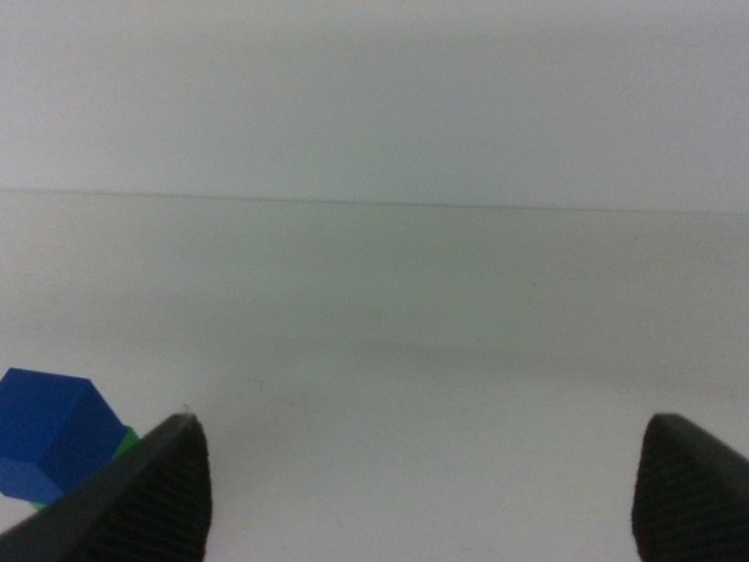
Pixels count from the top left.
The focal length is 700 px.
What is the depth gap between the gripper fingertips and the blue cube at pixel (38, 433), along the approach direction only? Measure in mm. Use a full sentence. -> The blue cube at pixel (38, 433) lies ahead of the gripper tips, along the gripper axis, by 200mm.
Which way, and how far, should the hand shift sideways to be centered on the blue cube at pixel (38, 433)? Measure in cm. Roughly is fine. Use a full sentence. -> With respect to the gripper tips, the lateral displacement of the blue cube at pixel (38, 433) is 18cm left.
